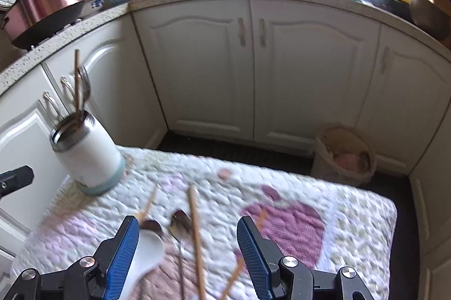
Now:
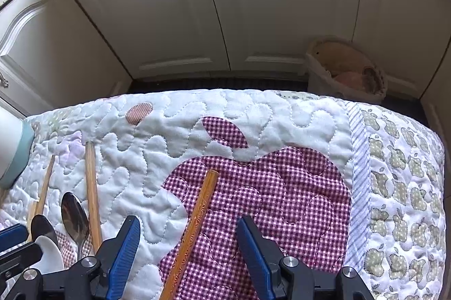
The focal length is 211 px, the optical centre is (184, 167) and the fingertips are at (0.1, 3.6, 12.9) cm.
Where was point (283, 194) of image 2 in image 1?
[294, 223]
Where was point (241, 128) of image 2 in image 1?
[278, 192]
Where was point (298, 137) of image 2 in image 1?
[303, 199]
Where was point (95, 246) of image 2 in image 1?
[196, 243]
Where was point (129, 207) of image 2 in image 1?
[219, 222]
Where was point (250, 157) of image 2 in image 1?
[281, 206]
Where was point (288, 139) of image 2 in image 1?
[298, 200]
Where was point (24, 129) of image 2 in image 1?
[120, 156]
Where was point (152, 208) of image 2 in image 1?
[232, 224]
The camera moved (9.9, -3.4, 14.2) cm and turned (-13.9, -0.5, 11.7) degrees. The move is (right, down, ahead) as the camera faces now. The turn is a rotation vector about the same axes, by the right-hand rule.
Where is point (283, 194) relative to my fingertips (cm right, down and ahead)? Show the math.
Match in image 1: (294, 223)
Lens distortion: too large to triangulate
Depth ≈ 11.9 cm
Right of the camera ≈ 6.1 cm
Down from the camera ≈ 1.7 cm
From the fingertips = (right, down, depth) - fingertips = (6.1, 1.7, 11.9) - (0.1, 3.6, 12.9) = (6.0, -1.9, -1.0) cm
If I closed now, would that point be between the fingertips? no
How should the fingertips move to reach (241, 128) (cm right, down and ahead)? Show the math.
Match in image 1: (278, 192)
Lens distortion: too large to triangulate
Depth ≈ 14.0 cm
Right of the camera ≈ 3.9 cm
Down from the camera ≈ -2.7 cm
From the fingertips = (right, down, depth) - fingertips = (3.9, -2.7, 14.0) - (0.1, 3.6, 12.9) = (3.8, -6.3, 1.1) cm
If I closed now, would that point be between the fingertips? no
